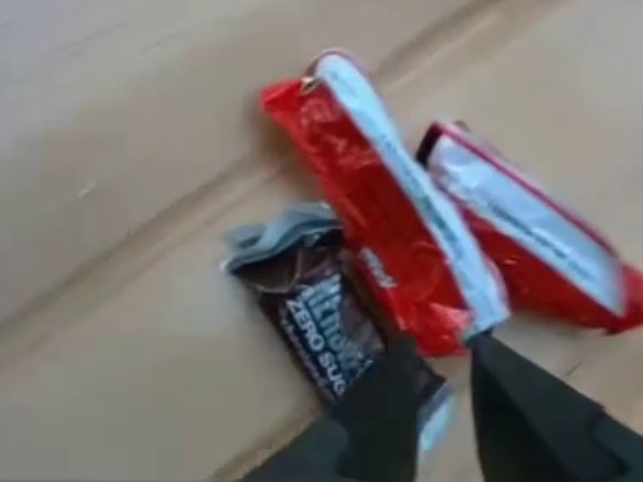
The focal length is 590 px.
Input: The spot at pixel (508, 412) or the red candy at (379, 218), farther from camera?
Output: The red candy at (379, 218).
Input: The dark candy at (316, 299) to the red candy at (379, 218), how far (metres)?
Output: About 0.026 metres.
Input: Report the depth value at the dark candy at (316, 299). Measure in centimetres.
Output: About 14.6 centimetres.
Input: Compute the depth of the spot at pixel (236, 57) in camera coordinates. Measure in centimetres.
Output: About 15.2 centimetres.
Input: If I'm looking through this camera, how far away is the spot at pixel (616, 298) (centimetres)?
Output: About 15.4 centimetres.
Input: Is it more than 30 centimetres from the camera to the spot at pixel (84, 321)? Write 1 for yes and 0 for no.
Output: 0
